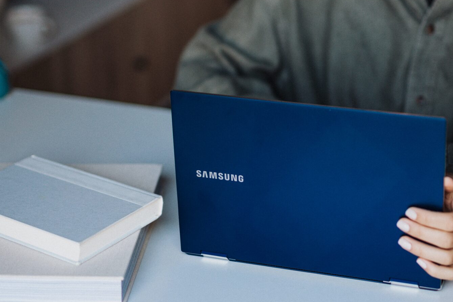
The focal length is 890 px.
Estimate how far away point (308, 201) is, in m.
0.99
